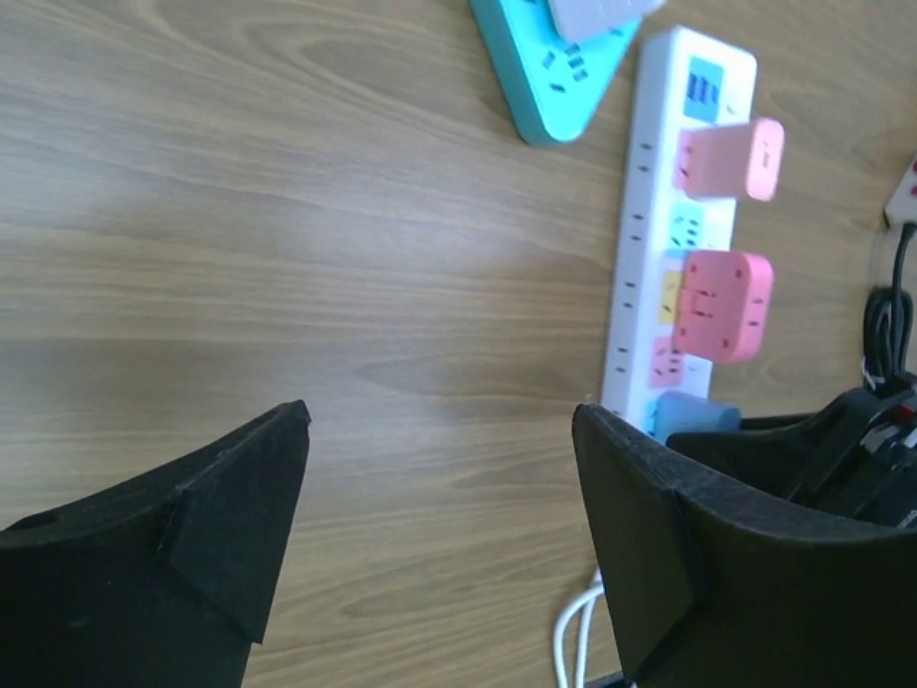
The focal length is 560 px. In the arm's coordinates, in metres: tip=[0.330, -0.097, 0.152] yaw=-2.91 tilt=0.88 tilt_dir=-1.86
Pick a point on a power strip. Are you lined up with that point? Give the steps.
Power strip: at (695, 79)
Spot straight below the gripper: (300, 346)
Gap right in the picture ~ 0.223 m
Gap up in the picture ~ 0.144 m
Picture right, in the arm's axes = (cos(yaw), sin(yaw)) = (cos(-2.91), sin(-2.91)) = (-0.973, -0.230)
Picture up, in the arm's axes = (-sin(yaw), cos(yaw)) = (0.230, -0.973)
Move = gap right * picture right + gap up * picture up = 0.223 * (-0.973, -0.230) + 0.144 * (0.230, -0.973) = (-0.184, -0.191) m
Goal = tip + move = (0.330, -0.097) + (-0.184, -0.191) = (0.146, -0.288) m
Distance to move = sqrt((-0.184)**2 + (-0.191)**2) = 0.265 m
Lined up (within 0.02 m)? 0.265 >= 0.02, so no
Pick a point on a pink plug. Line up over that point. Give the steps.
Pink plug: at (724, 300)
Spot straight below the gripper: (300, 346)
Gap right in the picture ~ 0.225 m
Gap up in the picture ~ 0.017 m
Picture right, in the arm's axes = (cos(yaw), sin(yaw)) = (cos(-2.91), sin(-2.91)) = (-0.973, -0.230)
Picture up, in the arm's axes = (-sin(yaw), cos(yaw)) = (0.230, -0.973)
Move = gap right * picture right + gap up * picture up = 0.225 * (-0.973, -0.230) + 0.017 * (0.230, -0.973) = (-0.215, -0.068) m
Goal = tip + move = (0.330, -0.097) + (-0.215, -0.068) = (0.115, -0.165) m
Distance to move = sqrt((-0.215)**2 + (-0.068)**2) = 0.225 m
Lined up before moving (within 0.02 m)? 0.225 >= 0.02, so no
